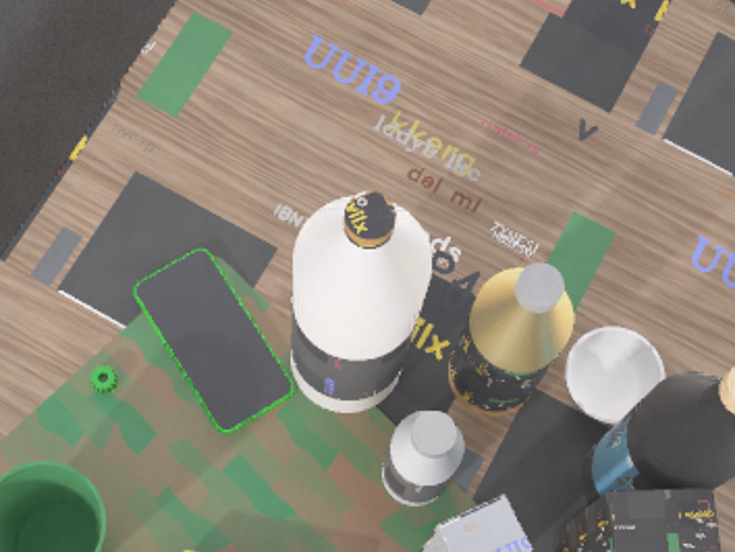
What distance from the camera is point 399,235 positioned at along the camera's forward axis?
839 mm

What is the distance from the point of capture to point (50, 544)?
1.038 m

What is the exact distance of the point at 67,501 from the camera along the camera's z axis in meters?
1.039

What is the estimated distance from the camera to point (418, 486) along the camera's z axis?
991mm

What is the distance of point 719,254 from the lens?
45.22 inches

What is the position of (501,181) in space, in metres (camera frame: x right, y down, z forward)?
(0.111, -0.078, 1.158)

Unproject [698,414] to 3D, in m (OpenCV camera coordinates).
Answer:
(0.201, 0.084, 0.853)

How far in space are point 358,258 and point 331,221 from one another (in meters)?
0.035

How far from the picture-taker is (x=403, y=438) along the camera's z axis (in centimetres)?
96.4

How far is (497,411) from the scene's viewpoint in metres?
1.080

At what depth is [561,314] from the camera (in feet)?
3.060

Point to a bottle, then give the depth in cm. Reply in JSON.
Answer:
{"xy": [511, 339], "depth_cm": 93.3}
